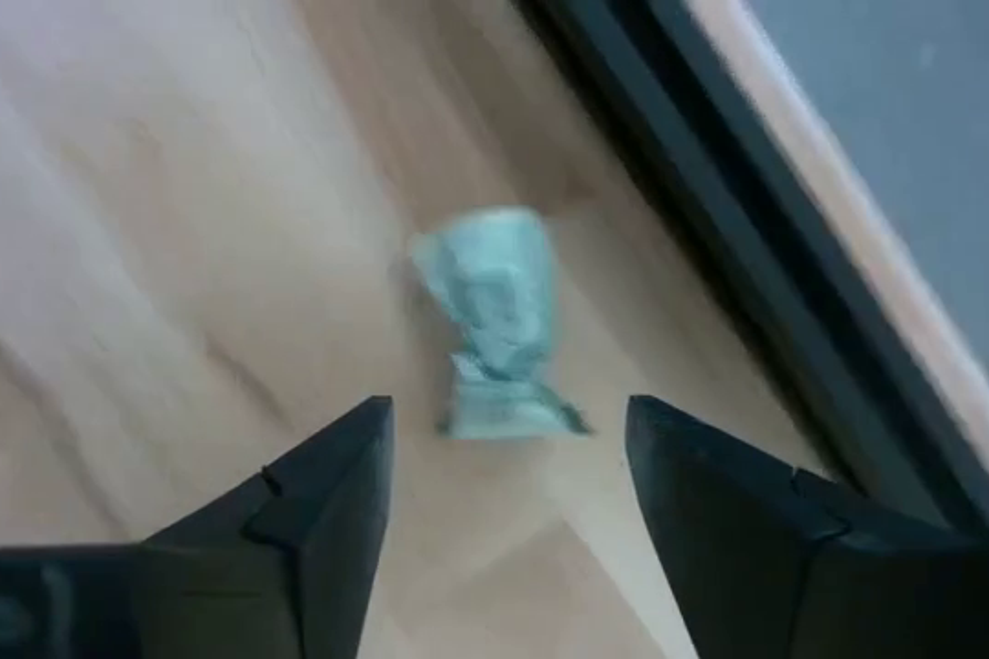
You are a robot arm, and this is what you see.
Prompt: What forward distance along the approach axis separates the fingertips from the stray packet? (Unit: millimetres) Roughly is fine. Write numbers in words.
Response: twenty millimetres

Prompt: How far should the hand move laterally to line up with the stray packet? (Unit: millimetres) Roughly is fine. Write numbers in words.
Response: seven millimetres left

